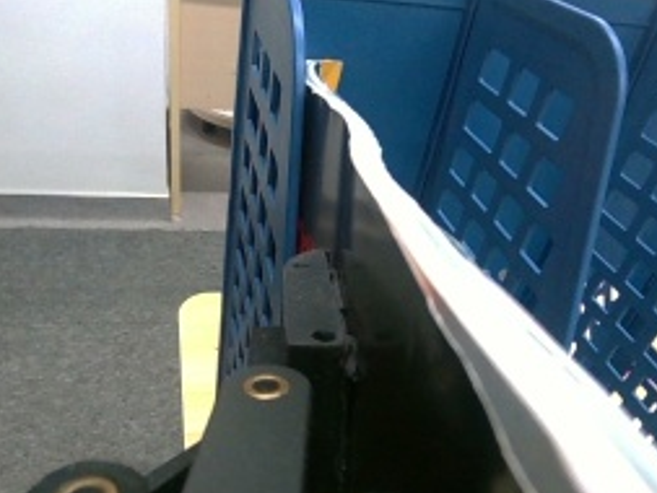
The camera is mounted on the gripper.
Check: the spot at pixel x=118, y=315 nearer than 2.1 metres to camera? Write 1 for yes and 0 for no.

1

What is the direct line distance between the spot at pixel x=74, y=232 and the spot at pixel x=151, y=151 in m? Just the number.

0.30

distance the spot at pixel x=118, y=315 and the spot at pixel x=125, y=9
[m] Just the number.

0.68

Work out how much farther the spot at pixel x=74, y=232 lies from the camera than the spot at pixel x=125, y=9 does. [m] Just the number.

0.23

